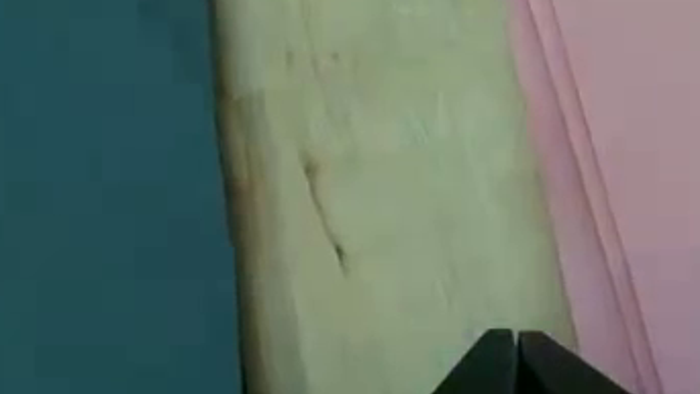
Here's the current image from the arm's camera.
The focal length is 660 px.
true distance the surface at (311, 278) to the surface at (290, 254) ... 0.7 cm
the surface at (474, 143) depth from viewpoint ... 13.8 cm
lens-to-surface at (158, 5) distance ... 16.8 cm
further back: the surface at (682, 286) or the surface at (311, 278) ... the surface at (311, 278)
